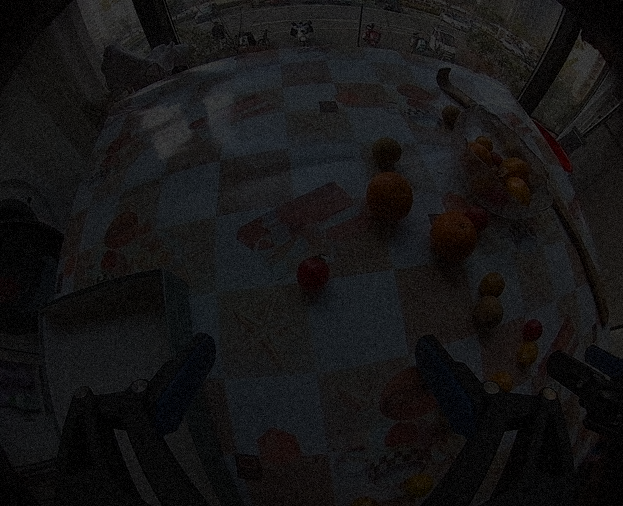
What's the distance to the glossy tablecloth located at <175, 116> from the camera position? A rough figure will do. 23 centimeters.
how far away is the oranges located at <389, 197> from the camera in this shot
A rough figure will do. 16 centimeters.
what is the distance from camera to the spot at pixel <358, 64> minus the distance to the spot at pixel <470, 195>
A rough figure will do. 6 centimeters.
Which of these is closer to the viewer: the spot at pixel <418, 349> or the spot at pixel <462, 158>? The spot at pixel <418, 349>.
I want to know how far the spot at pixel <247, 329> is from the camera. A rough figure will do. 16 centimeters.
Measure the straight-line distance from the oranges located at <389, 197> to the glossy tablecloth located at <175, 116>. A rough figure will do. 29 centimeters.
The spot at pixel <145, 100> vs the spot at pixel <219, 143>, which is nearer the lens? The spot at pixel <219, 143>.
